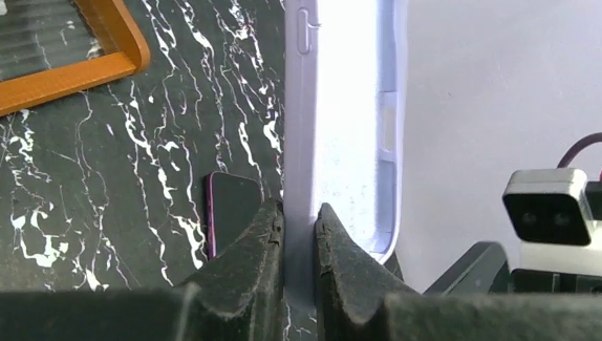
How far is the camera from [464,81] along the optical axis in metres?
0.70

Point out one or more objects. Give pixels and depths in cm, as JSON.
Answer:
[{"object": "case", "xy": [341, 59], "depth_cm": 15.0}]

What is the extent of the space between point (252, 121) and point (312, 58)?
425 millimetres

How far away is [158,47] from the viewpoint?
1.497ft

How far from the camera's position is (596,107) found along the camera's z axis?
603 mm

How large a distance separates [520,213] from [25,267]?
1.034 feet

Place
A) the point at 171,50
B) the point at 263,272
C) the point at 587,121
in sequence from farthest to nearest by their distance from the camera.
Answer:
the point at 587,121
the point at 171,50
the point at 263,272

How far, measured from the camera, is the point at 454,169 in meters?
0.71

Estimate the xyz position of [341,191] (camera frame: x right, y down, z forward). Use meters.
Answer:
(0.014, 0.007, 0.160)

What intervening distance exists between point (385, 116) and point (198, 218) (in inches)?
11.51

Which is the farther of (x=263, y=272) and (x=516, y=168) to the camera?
(x=516, y=168)

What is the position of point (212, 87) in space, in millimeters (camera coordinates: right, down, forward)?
(-98, -92, 503)

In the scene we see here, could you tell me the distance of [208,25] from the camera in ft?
1.74

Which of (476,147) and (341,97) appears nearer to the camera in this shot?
(341,97)

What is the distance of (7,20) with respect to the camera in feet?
1.11

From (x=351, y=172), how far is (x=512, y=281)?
15.6cm

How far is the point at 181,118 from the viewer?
45.1 centimetres

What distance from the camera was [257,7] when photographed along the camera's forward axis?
633mm
